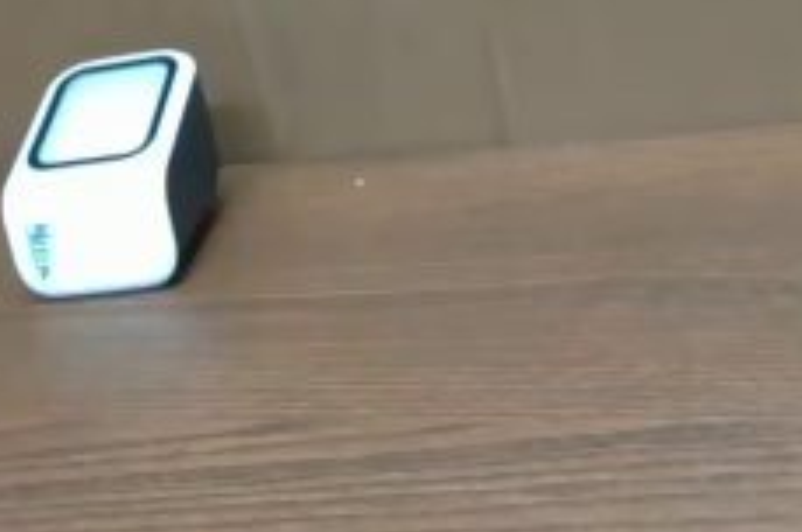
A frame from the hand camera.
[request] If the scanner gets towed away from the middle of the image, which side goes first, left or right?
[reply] Left.
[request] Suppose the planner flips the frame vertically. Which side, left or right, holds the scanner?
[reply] Left.
